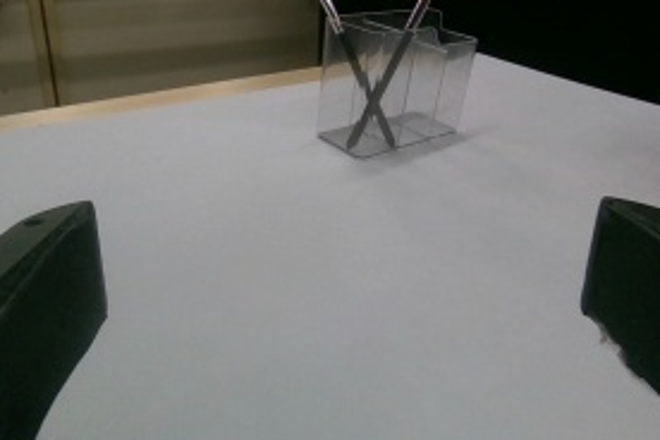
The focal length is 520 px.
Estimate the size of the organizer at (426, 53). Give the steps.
Real size ~ 12.0 cm
Edges: (396, 13), (396, 147)
Size in pixels = 147 - 13 = 134 px
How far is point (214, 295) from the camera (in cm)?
26.4
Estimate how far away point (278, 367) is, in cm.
22.6
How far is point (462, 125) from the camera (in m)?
0.499
